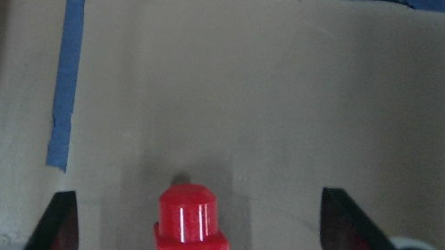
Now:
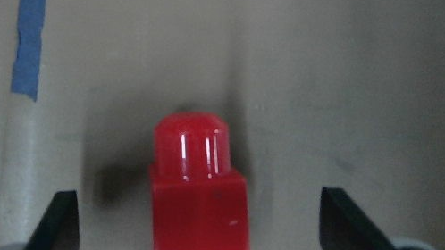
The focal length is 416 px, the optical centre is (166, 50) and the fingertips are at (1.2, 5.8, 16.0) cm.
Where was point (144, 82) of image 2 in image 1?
[151, 157]
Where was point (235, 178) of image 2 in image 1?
[221, 240]
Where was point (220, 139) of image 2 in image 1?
[210, 209]
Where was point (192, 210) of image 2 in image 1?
out of view
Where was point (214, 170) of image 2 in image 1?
[204, 234]
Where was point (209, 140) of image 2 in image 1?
[201, 210]
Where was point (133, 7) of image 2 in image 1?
[144, 97]
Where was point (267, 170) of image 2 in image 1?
[248, 230]
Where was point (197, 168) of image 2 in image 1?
[192, 233]
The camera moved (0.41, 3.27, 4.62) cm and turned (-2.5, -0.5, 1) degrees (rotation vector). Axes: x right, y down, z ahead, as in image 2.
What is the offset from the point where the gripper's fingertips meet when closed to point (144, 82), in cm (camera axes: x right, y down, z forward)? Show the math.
Match in image 1: (151, 157)
Lens distortion: small
With the camera's turn undone = (151, 157) rotated by (2.5, 0.5, -1) degrees = (156, 138)
Disparity in y = 138 - 82 = 56 px
Pixels from centre = 138 - 50 = 88 px
Depth = (focal length × move down - pixels from centre × move ahead) / disparity = (416 × 3.27 - 88 × 4.62) / 56 = (1360.32 - 406.56) / 56 = 953.76 / 56 = 17.0 cm
Right of the camera = (x - centre x) × depth / focal length = (144 - 166) × 17.0 / 416 = -0.9 cm
Down from the camera = (y - centre y) × depth / focal length = (82 - 50) × 17.0 / 416 = 1.3 cm
From the fingertips = (right, down, depth) - fingertips = (-0.9, 1.3, 17.0) - (1.2, 5.8, 16.0) = (-2.1, -4.5, 1.0) cm
If I closed now, would that point be between the fingertips? no
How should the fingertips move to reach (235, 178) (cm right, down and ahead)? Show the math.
Match in image 1: (221, 240)
Lens distortion: small
With the camera's turn undone = (221, 240) rotated by (2.5, 0.5, -1) degrees = (227, 218)
Disparity in y = 218 - 178 = 40 px
Pixels from centre = 218 - 50 = 168 px
Depth = (focal length × move down - pixels from centre × move ahead) / disparity = (416 × 3.27 - 168 × 4.62) / 40 = (1360.32 - 776.16) / 40 = 584.16 / 40 = 14.6 cm
Right of the camera = (x - centre x) × depth / focal length = (235 - 166) × 14.6 / 416 = 2.4 cm
Down from the camera = (y - centre y) × depth / focal length = (178 - 50) × 14.6 / 416 = 4.5 cm
From the fingertips = (right, down, depth) - fingertips = (2.4, 4.5, 14.6) - (1.2, 5.8, 16.0) = (1.2, -1.3, -1.4) cm
If I closed now, would that point be between the fingertips? maybe
